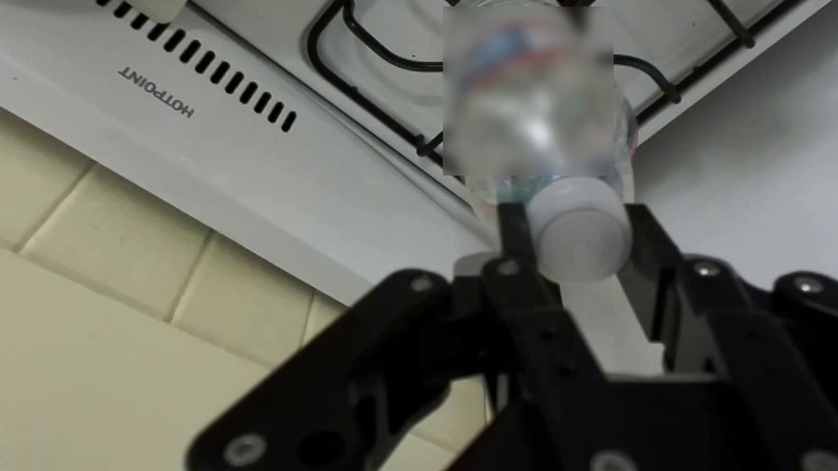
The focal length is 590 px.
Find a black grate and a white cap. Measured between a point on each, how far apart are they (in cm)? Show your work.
Black grate: pixel (682, 85), depth: about 45.1 cm
White cap: pixel (574, 210), depth: about 15.2 cm
Gap in the image plane: about 16.0 cm
Depth gap = 45.1 - 15.2 = 29.9 cm
Total distance = sqrt(gap in the image plane^2 + depth gap^2) = sqrt(16.0^2 + 29.9^2) = 33.9 cm
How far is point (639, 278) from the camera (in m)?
0.148
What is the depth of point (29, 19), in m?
0.331
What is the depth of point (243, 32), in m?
0.418
